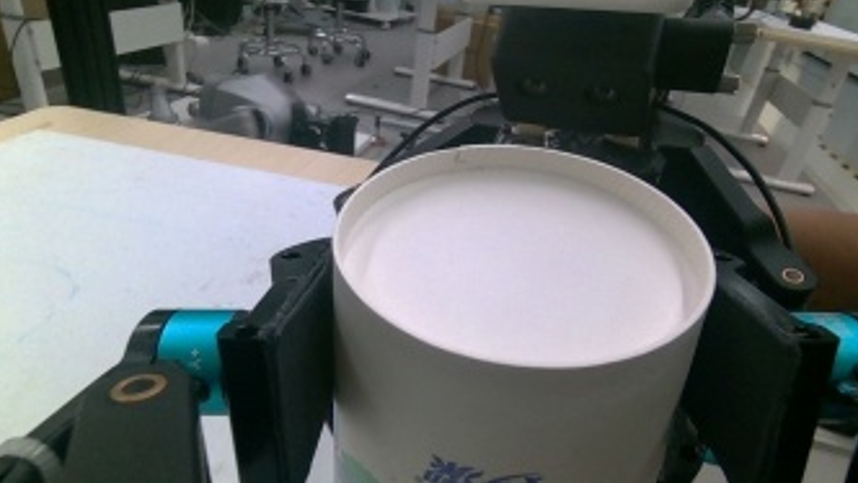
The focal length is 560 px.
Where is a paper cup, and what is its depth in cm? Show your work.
Position in the image: (523, 267)
Edges: (339, 365), (688, 365)
Span in pixels = 688 − 339 = 349 px
Real span ≈ 5.1 cm
Distance from the camera = focal length × real span ÷ span in pixels = 560 × 5.1 ÷ 349 = 8.2 cm
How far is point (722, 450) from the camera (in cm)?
8.6
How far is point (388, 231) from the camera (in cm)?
9.2
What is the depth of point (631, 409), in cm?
7.6
